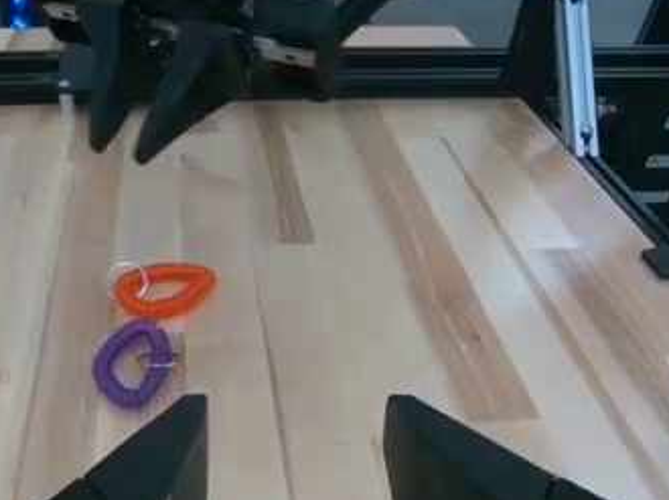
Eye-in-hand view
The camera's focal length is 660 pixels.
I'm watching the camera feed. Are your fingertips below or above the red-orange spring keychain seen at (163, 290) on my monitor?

Below.

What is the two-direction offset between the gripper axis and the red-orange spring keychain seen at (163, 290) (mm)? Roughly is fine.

Left by 59 millimeters / down by 68 millimeters.

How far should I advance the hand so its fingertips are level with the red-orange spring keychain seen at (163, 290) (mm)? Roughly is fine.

283 millimeters.

